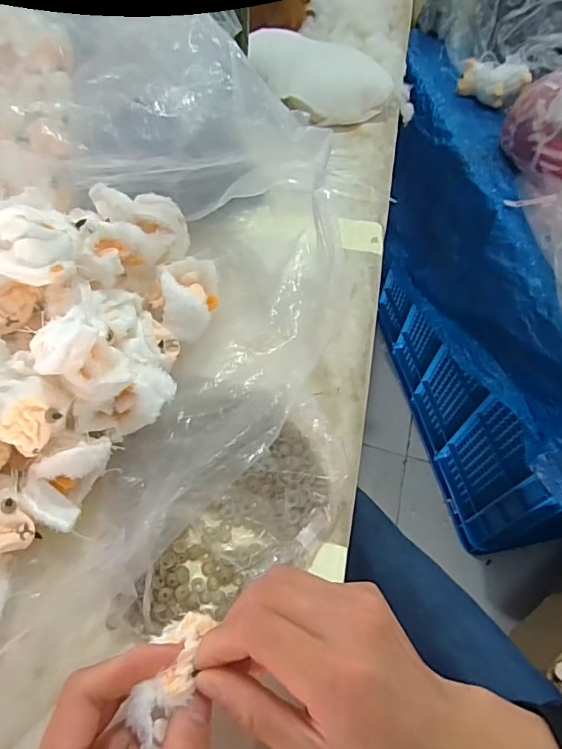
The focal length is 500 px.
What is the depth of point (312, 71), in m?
0.57
